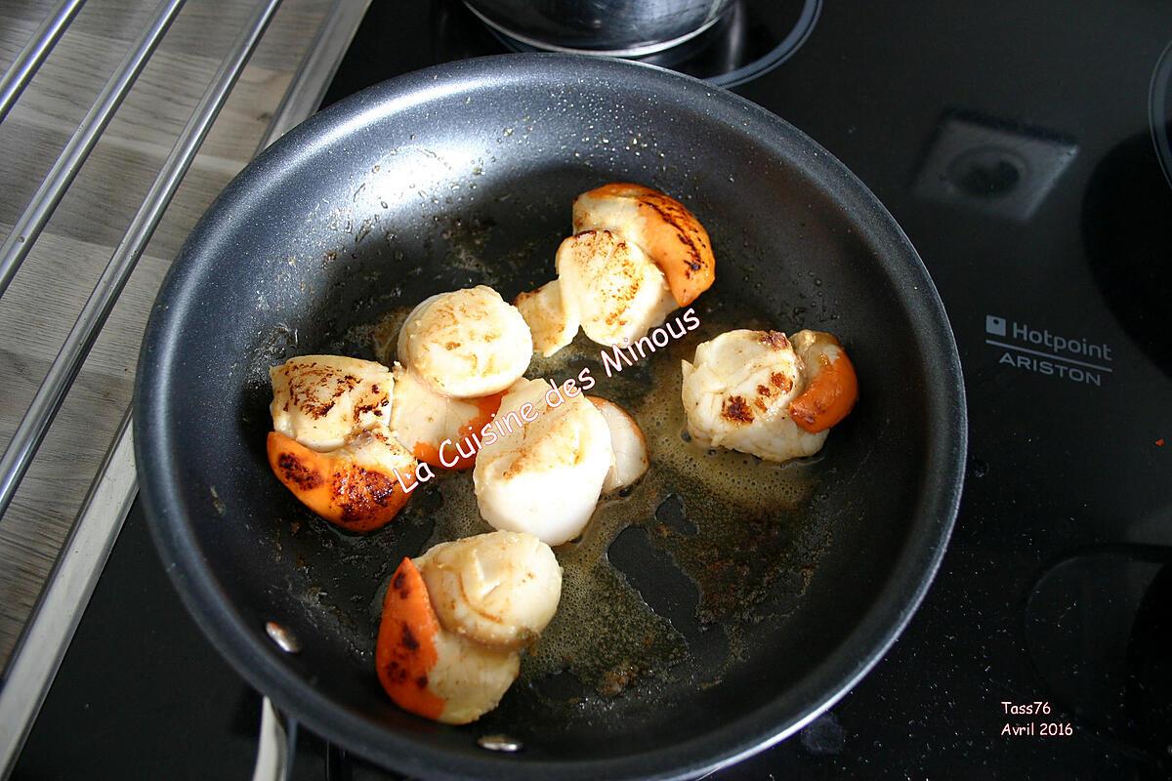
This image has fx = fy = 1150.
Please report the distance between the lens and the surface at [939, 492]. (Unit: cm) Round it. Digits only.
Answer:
35
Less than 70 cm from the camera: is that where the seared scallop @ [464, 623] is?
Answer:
Yes.
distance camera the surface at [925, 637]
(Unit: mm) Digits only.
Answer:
382
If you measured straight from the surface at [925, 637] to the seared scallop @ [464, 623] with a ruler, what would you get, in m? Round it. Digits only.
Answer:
0.15
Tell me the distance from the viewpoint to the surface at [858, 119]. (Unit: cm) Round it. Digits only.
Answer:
48
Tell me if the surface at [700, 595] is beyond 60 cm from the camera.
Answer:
No.
